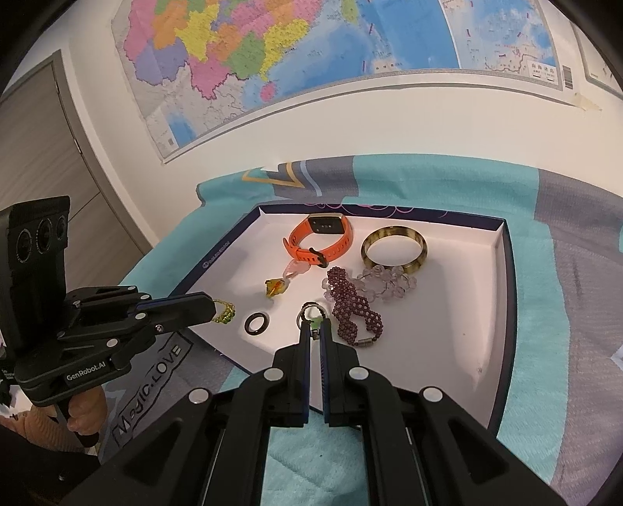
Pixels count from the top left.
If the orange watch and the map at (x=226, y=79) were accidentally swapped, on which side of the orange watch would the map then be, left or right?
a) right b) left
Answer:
a
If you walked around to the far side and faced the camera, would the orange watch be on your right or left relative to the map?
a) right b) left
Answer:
b
